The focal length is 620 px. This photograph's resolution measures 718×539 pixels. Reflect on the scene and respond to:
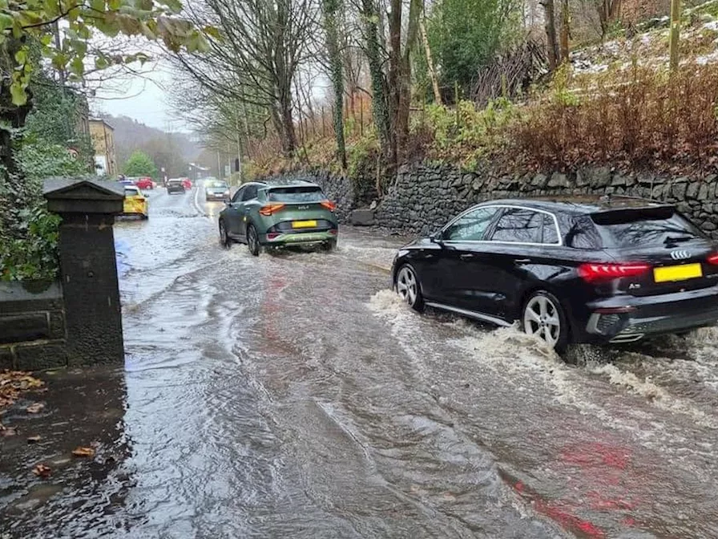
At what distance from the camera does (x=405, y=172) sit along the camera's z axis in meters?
19.0

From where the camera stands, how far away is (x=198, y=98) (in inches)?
1580

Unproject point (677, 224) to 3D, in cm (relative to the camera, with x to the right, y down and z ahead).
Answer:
(301, -43, 565)

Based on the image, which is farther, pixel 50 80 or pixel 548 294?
pixel 50 80

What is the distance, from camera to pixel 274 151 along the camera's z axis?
39.2m

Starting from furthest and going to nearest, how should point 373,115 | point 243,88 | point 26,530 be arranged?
point 243,88, point 373,115, point 26,530

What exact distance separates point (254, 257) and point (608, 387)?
33.5ft

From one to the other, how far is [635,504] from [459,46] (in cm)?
2002

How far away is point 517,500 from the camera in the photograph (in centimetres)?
339

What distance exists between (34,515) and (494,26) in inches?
825

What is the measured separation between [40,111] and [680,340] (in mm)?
20811

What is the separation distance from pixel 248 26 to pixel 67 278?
82.3 ft

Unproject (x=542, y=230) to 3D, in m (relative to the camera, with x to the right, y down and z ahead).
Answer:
(1.82, -0.39, 6.04)

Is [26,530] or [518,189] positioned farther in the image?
[518,189]

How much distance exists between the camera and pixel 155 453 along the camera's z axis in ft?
14.0

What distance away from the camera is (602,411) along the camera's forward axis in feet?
14.9

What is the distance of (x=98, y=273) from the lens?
5900 millimetres

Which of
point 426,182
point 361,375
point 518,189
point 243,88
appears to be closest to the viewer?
point 361,375

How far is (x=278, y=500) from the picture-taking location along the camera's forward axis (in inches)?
141

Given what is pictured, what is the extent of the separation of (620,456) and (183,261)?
12.0 metres

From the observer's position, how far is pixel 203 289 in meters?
10.6

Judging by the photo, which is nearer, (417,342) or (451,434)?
(451,434)

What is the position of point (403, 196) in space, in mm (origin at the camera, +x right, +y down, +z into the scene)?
(1374, -2237, 18986)
